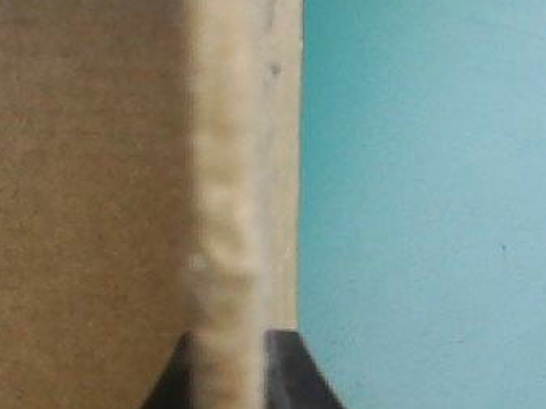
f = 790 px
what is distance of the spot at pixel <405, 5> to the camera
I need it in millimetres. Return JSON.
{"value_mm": 591}
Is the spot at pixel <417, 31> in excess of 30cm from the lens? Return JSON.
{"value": true}
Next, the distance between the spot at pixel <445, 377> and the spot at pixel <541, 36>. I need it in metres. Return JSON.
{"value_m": 0.26}
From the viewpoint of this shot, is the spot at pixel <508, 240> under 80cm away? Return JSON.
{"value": true}
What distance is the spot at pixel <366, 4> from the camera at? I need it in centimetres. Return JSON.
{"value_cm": 60}
